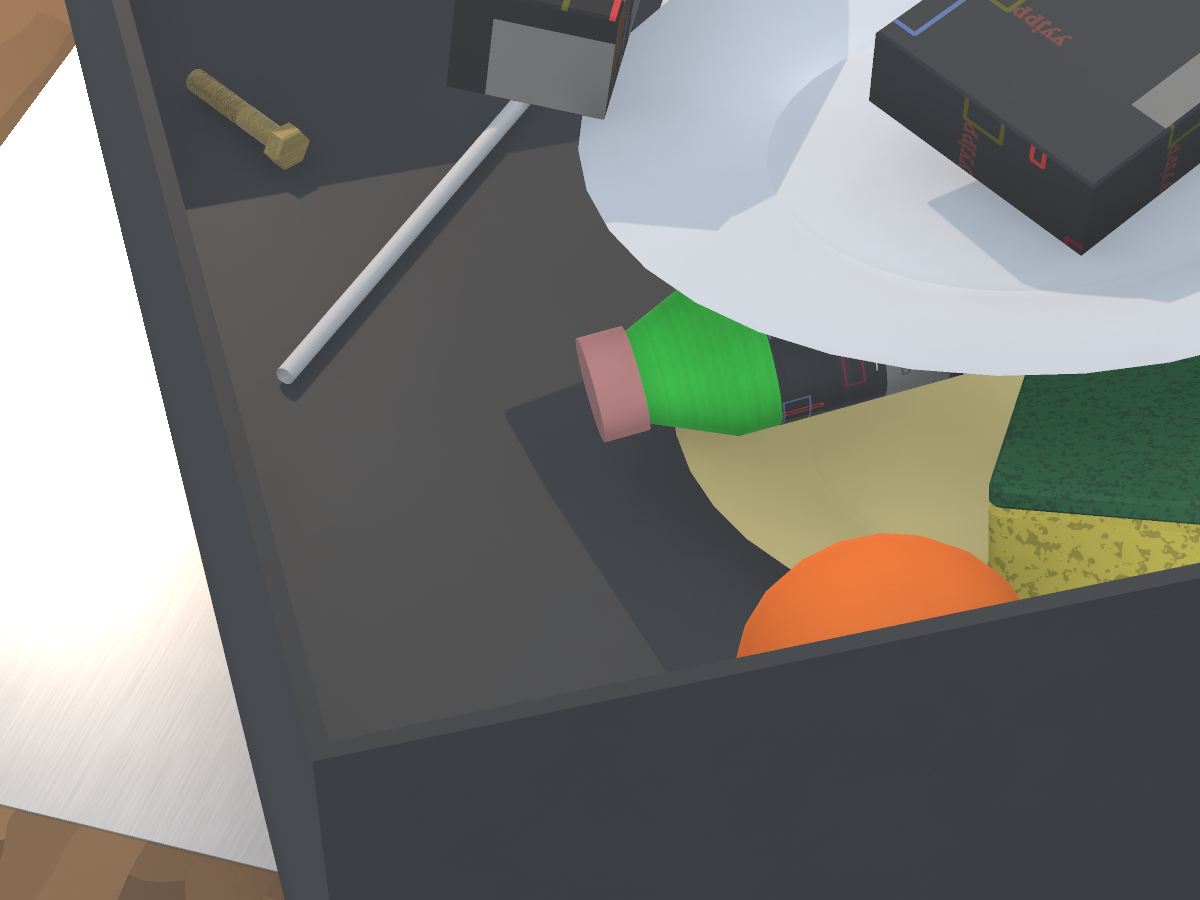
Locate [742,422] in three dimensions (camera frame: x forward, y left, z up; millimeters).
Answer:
(902, -39, 8)

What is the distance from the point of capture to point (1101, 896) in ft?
2.387

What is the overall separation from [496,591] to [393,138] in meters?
0.208

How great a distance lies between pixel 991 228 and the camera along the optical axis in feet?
2.927

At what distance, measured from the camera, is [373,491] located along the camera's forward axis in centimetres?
93.1

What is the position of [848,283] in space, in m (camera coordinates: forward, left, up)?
(0.867, -0.066, 0.044)

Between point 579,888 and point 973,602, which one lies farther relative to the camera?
point 973,602

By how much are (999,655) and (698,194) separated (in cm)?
27.0

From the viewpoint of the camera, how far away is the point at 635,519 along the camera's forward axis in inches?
36.23

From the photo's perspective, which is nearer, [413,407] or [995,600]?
[995,600]

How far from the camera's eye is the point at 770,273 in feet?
2.855

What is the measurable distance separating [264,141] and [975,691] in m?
0.439

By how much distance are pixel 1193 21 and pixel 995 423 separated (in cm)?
12.8

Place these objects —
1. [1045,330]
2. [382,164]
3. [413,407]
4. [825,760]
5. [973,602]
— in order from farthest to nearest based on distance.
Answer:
[382,164]
[413,407]
[1045,330]
[973,602]
[825,760]

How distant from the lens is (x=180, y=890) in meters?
0.830

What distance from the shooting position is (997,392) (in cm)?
95.0

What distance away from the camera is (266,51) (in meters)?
1.087

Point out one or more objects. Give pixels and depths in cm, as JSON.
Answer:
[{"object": "bolt", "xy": [251, 120], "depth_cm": 104.4}]
